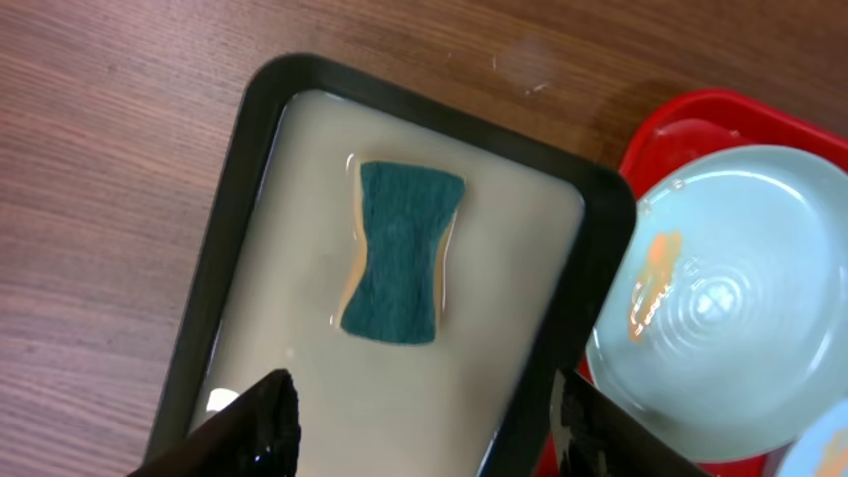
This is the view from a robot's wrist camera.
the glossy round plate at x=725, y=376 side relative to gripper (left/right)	right
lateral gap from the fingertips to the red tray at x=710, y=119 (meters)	0.16 to the right
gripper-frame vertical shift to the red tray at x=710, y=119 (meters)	0.03 up
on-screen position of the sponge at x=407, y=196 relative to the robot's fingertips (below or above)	above
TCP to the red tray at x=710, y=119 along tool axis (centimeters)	17
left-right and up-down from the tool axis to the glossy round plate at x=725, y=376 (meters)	0.19 to the right, 0.12 down
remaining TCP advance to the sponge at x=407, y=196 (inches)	5
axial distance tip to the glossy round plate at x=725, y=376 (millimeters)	133
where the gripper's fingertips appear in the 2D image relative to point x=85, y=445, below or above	above
